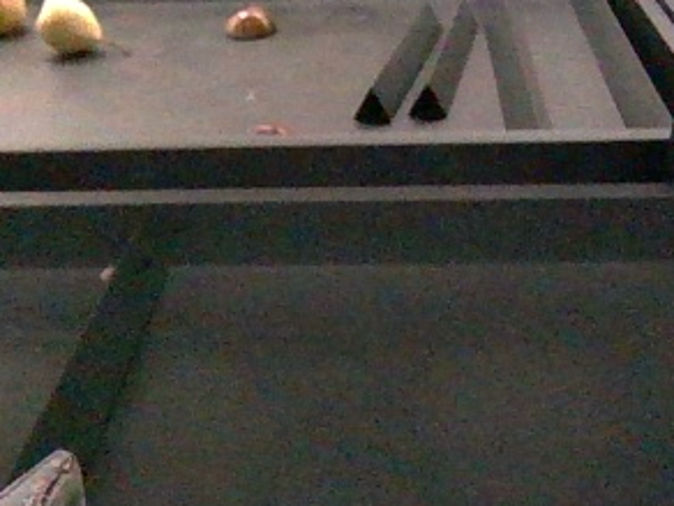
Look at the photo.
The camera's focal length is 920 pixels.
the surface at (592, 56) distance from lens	50.9 inches
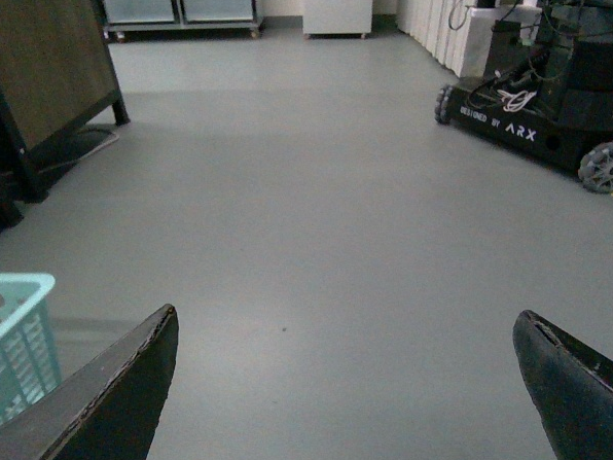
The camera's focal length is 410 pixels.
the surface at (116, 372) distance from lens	2.9 inches
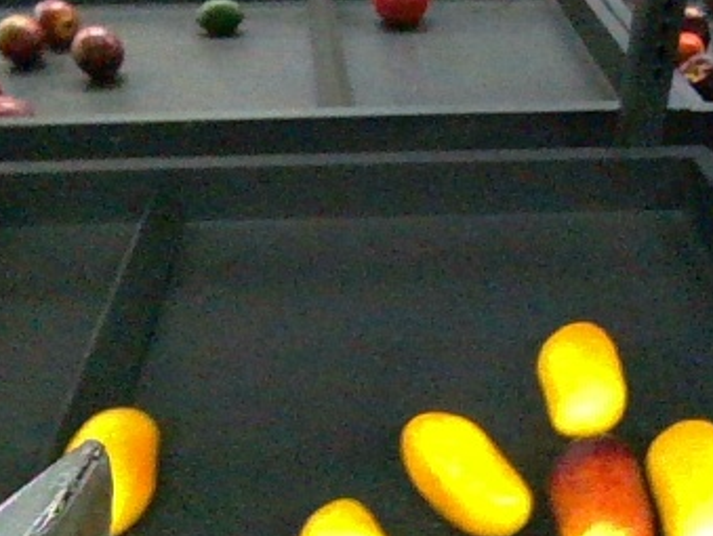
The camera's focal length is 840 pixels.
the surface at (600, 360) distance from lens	25.8 inches
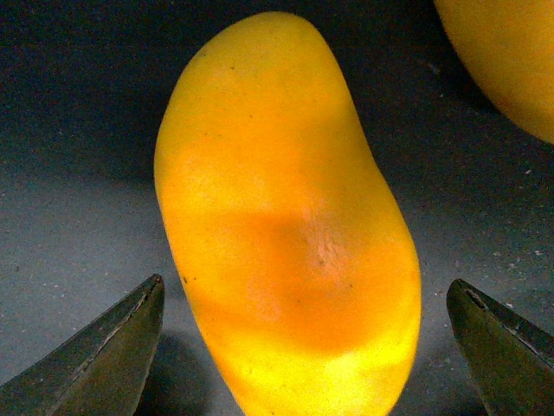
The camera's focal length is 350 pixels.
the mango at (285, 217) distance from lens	2.9 inches
